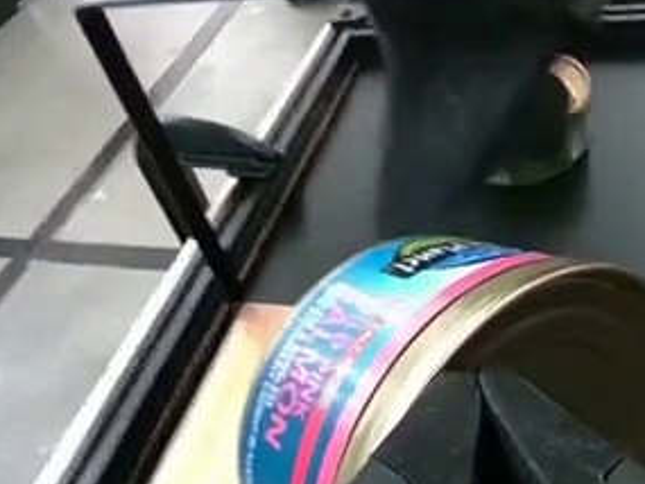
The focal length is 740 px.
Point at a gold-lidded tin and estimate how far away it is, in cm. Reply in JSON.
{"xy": [548, 150], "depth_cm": 37.0}
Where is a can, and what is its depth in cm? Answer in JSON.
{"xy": [442, 301], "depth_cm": 11.9}
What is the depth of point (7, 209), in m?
2.03
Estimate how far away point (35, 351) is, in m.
1.60
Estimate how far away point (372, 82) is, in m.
0.48
